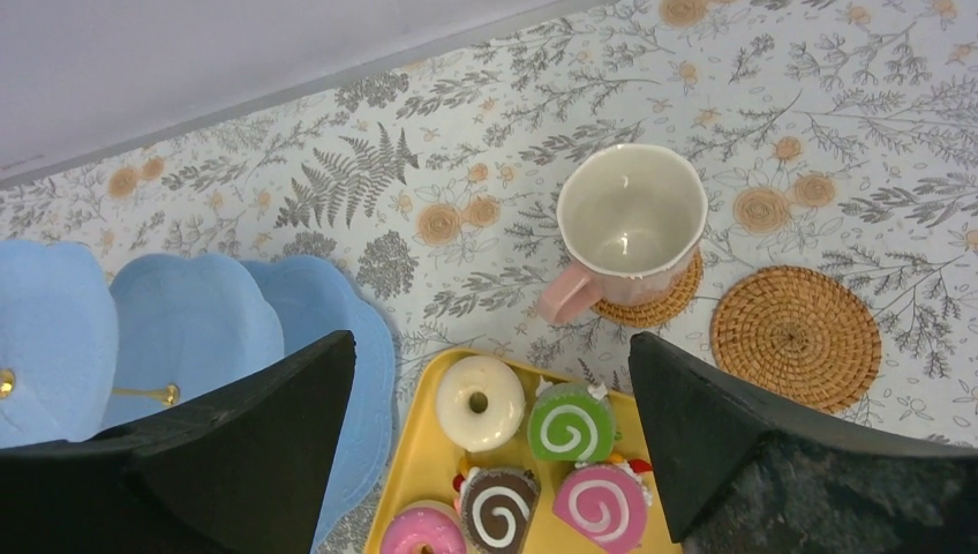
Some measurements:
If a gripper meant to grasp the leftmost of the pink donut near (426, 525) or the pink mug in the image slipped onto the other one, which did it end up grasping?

The pink mug

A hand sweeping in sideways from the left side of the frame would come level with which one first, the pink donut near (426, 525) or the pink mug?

The pink donut

